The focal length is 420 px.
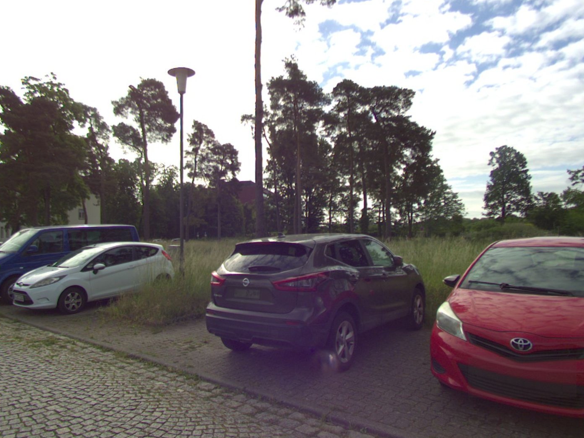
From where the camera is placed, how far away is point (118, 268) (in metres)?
9.42

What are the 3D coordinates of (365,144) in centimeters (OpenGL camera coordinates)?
(854, 860, -5087)

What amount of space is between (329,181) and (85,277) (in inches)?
2339

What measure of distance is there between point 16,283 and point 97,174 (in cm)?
6734

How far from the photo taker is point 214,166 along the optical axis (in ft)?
250

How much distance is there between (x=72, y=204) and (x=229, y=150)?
33.5 m

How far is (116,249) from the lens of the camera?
9648 millimetres

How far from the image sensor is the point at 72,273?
8.54m

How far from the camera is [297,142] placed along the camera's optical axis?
45177 mm

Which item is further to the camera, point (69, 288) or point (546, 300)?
point (69, 288)

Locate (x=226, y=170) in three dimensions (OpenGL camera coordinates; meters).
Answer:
(-10.92, 7.86, -68.67)

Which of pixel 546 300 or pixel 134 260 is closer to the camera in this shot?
pixel 546 300

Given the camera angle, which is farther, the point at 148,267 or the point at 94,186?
the point at 94,186

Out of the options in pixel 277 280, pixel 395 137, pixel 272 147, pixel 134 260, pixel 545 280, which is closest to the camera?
pixel 277 280

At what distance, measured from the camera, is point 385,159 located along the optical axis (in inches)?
2000

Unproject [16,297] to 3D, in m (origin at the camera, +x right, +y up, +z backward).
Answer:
(-5.82, -1.61, -8.19)

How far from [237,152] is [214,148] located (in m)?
4.01

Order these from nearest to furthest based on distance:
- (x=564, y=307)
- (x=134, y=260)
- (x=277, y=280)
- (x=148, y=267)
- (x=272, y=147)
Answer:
(x=564, y=307) → (x=277, y=280) → (x=148, y=267) → (x=134, y=260) → (x=272, y=147)

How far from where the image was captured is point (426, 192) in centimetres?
4977

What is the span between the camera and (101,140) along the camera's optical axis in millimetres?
58746

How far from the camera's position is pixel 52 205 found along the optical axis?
41629mm

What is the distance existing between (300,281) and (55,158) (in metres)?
36.1

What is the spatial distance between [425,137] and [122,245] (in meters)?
41.9
